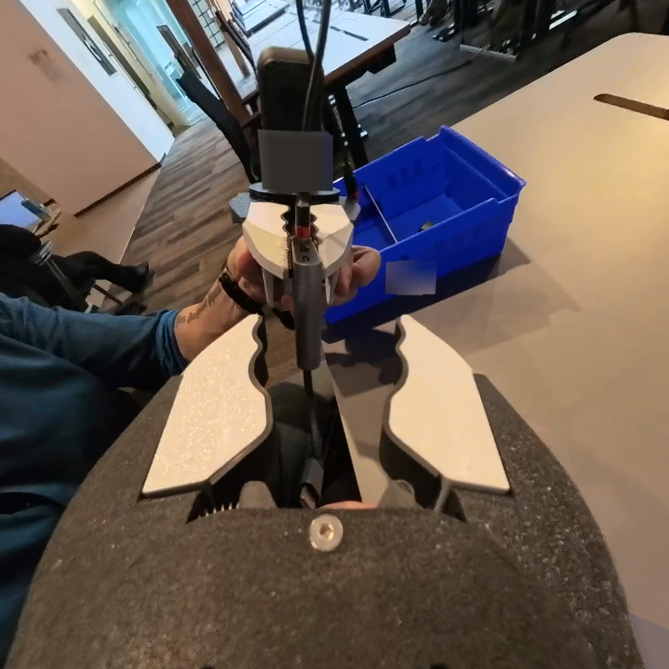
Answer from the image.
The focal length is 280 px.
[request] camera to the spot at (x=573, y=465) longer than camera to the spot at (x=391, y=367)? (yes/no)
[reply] No.
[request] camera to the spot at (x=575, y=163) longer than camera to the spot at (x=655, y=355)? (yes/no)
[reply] Yes.
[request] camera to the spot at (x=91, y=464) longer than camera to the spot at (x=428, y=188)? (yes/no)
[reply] No.
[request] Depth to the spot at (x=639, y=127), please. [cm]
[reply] 41.6 centimetres.
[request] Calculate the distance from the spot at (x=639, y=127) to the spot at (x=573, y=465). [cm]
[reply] 51.6 centimetres.
